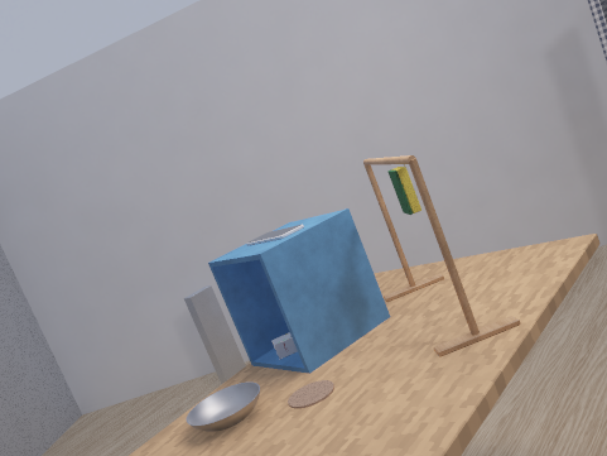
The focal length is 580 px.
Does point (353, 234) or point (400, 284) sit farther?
point (400, 284)

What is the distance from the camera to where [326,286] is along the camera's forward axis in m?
1.29

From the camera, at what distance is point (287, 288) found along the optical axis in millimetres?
1230

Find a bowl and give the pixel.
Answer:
[225, 407]

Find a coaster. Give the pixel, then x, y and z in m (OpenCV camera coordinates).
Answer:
(311, 394), at (0.015, 0.323, 1.118)

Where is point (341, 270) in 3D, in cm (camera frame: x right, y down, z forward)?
(8.6, 9.8, 132.2)

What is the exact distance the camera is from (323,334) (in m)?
1.27

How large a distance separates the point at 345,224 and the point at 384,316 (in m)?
0.24

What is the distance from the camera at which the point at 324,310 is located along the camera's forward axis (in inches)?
50.43

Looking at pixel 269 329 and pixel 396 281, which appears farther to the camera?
pixel 396 281

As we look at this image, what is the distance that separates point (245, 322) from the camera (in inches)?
55.96

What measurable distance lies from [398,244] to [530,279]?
1.119 ft

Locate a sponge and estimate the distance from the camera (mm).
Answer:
(404, 190), 1120 mm

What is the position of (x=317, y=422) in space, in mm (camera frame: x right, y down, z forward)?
(24, 338, 1004)

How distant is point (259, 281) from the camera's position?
4.790ft

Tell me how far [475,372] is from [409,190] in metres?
0.35

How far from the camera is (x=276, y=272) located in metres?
1.22

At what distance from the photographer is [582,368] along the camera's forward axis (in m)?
2.56

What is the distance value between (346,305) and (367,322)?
0.07 metres

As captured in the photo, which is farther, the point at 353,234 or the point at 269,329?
the point at 269,329
